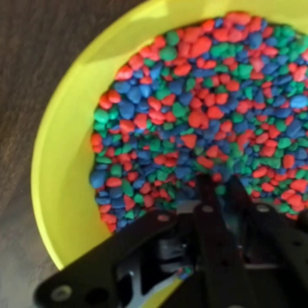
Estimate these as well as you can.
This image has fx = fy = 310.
Prompt: Find the distance between the round yellow bowl seen at 69,166 and the camera. (in mm)
Response: It's about 153 millimeters away.

Prompt: Find the distance between the surface at 138,238 and the camera. (in mm)
Response: It's about 105 millimeters away.

Prompt: Find the distance between the surface at 287,120 and the camera. (in mm)
Response: It's about 157 millimeters away.

